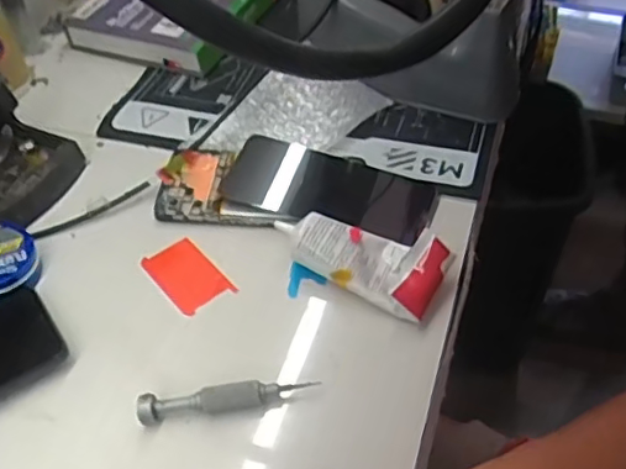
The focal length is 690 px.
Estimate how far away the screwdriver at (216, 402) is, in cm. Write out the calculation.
Opposite edges: (135, 406), (320, 383)
Physical size parallel to the image plane ~ 11.6 cm
Apparent size = sqrt((320 - 135)**2 + (406 - 383)**2) = 186 px
Depth = focal length * physical size / apparent size = 690 * 11.6 / 186 = 43.0 cm
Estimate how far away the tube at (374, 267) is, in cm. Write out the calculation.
Opposite edges: (275, 222), (430, 302)
Physical size parallel to the image plane ~ 12.4 cm
Apparent size = sqrt((430 - 275)**2 + (302 - 222)**2) = 174 px
Depth = focal length * physical size / apparent size = 690 * 12.4 / 174 = 49.2 cm
